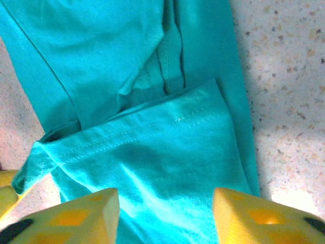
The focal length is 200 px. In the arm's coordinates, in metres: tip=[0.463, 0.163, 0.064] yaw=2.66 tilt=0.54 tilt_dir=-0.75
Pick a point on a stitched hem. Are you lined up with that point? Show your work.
Stitched hem: pixel (152, 129)
Going straight down, the gripper lands at: (192, 167)
Error right in the picture ~ -0.025 m
Error up in the picture ~ 0.021 m
Picture right, in the arm's axes = (cos(yaw), sin(yaw)) = (cos(2.66), sin(2.66)) = (-0.886, 0.463)
Picture up, in the arm's axes = (-sin(yaw), cos(yaw)) = (-0.463, -0.886)
Move = error right * picture right + error up * picture up = -0.025 * (-0.886, 0.463) + 0.021 * (-0.463, -0.886) = (0.012, -0.030) m
Goal = tip + move = (0.463, 0.163) + (0.012, -0.030) = (0.475, 0.133) m
Distance to move = sqrt(0.012**2 + (-0.030)**2) = 0.032 m
Lined up (within 0.02 m)? 0.032 >= 0.02, so no
